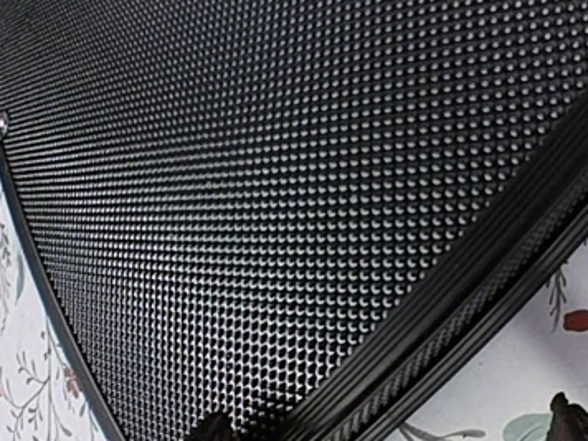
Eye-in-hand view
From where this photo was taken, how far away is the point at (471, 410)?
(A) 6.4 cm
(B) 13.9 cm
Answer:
B
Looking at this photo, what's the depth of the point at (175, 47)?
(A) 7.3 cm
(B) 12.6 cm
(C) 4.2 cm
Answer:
B
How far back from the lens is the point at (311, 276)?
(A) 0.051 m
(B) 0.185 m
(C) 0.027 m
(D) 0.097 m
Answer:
D
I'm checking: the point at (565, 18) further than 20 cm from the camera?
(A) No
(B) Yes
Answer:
A
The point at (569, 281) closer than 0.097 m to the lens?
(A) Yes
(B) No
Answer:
B
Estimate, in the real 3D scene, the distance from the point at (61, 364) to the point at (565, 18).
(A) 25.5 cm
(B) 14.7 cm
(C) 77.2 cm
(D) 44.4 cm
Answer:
A
